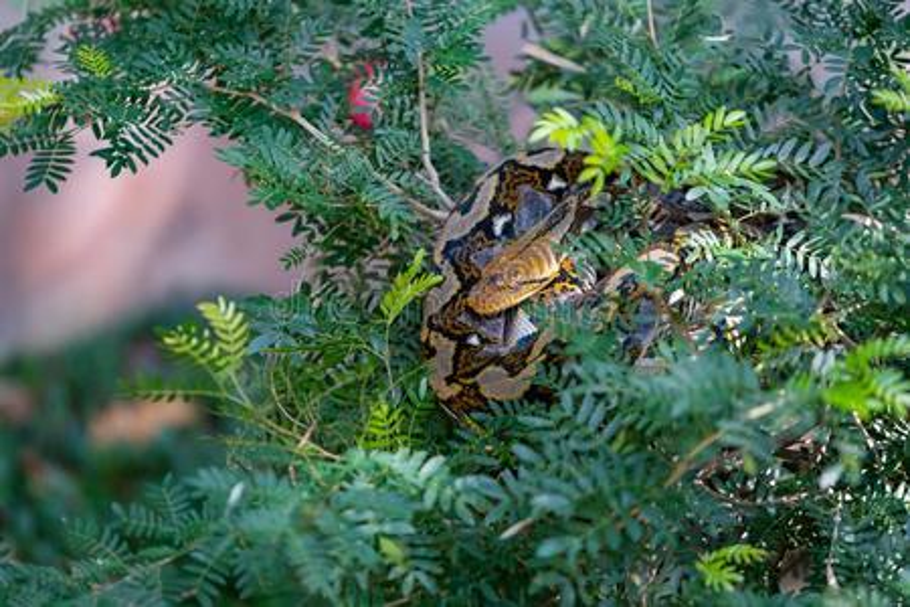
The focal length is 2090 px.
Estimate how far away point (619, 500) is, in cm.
127.2
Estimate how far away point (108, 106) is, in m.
1.565
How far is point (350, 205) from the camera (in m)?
1.593
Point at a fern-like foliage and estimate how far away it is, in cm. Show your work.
Location: (407, 288)
Opposite edges: (385, 316), (425, 253)
Size in the image = sqrt((425 - 385)^2 + (316 - 253)^2) = 75 px
Actual size: about 5.2 cm
Depth = focal length * actual size / size in the image = 2090 * 5.2 / 75 = 144.9 cm
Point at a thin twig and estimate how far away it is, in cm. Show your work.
Location: (332, 146)
Opposite edges: (209, 85), (445, 217)
Size in the image = sqrt((445 - 209)^2 + (217 - 85)^2) = 270 px
Actual size: about 21.3 cm
Depth = focal length * actual size / size in the image = 2090 * 21.3 / 270 = 164.9 cm
